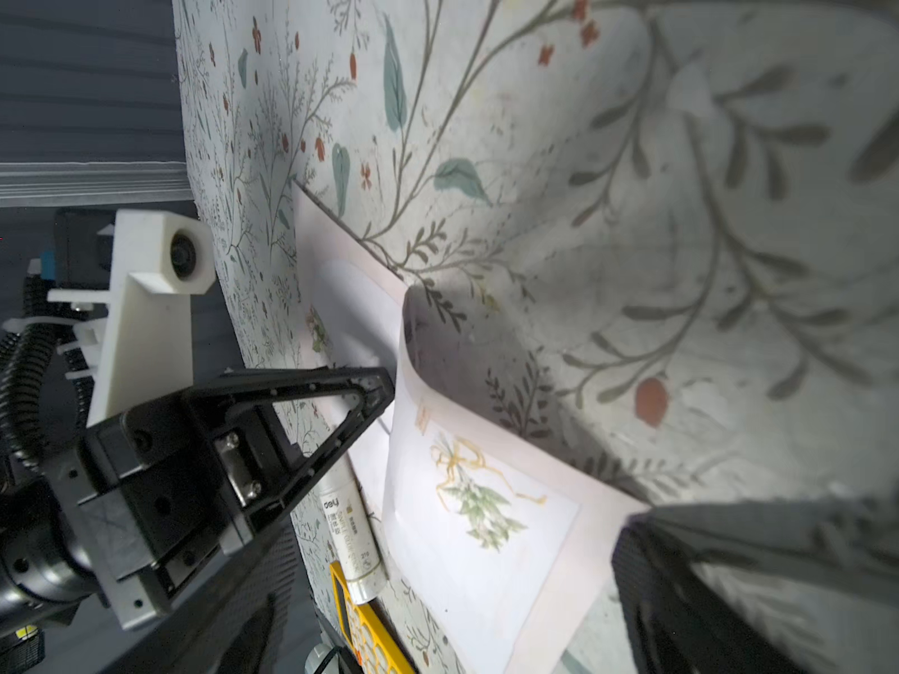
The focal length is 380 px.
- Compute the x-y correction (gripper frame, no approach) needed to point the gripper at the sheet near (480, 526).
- right 1.0 cm / down 3.9 cm
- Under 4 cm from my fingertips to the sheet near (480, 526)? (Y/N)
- N
